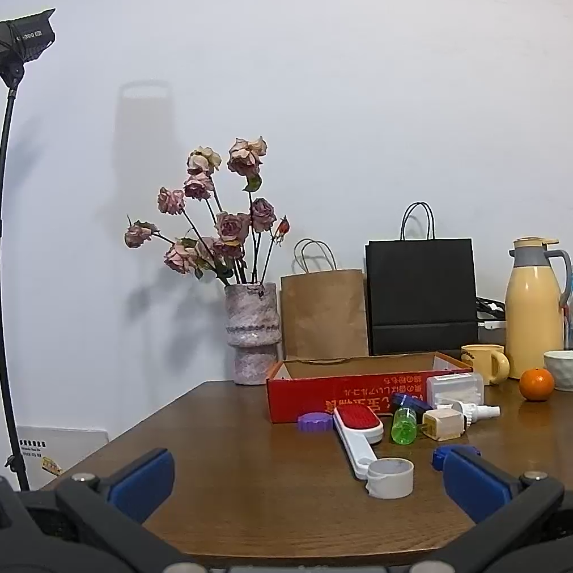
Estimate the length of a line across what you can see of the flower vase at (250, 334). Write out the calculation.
True size: about 12.7 cm
Opposite edges: (226, 335), (280, 333)
Apparent size = sqrt((280 - 226)^2 + (335 - 333)^2) = 54 px
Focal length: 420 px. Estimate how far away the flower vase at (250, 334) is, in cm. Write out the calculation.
Distance from the camera = focal length * true size / apparent size = 420 * 12.7 / 54 = 98.8 cm
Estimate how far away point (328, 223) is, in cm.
105.2
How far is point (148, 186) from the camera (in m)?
1.075
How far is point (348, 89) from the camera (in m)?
1.009
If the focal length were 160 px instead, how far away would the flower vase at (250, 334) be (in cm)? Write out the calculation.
Distance from the camera = focal length * true size / apparent size = 160 * 12.7 / 54 = 37.6 cm
